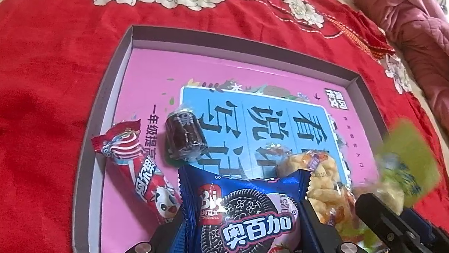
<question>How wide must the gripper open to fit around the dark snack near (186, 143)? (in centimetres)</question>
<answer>I'd estimate 2.7 centimetres.</answer>
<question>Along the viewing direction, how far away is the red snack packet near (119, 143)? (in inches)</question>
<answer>Close to 5.2 inches.</answer>
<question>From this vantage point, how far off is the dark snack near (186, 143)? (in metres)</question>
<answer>Roughly 0.150 metres from the viewpoint.</answer>
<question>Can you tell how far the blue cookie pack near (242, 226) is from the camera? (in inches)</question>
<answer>The blue cookie pack near (242, 226) sits about 3.8 inches away.</answer>
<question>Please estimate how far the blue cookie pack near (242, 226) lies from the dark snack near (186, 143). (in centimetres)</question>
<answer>It's about 7.6 centimetres.</answer>
